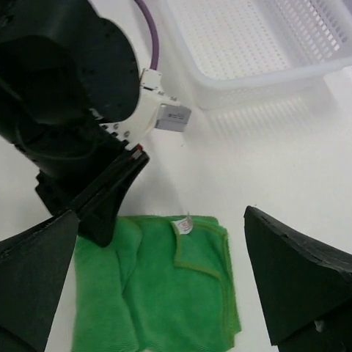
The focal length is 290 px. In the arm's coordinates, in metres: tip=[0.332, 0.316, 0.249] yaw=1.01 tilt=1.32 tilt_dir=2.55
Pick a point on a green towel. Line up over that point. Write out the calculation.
Green towel: at (168, 293)
Spot straight below the gripper: (144, 272)
Gap right in the image: about 0.029 m
Gap up in the image: about -0.024 m
Image right, in the arm's axes = (cos(yaw), sin(yaw)) = (cos(1.01), sin(1.01)) = (0.532, 0.847)
Image up, in the arm's axes = (-sin(yaw), cos(yaw)) = (-0.847, 0.532)
Move = gap right * image right + gap up * image up = 0.029 * (0.532, 0.847) + (-0.024) * (-0.847, 0.532) = (0.036, 0.012) m
New position = tip + move = (0.332, 0.316) + (0.036, 0.012) = (0.368, 0.328) m
Length of the move = sqrt(0.036^2 + 0.012^2) = 0.038 m
Lined up to begin with (within 0.02 m)? 0.038 >= 0.02, so no
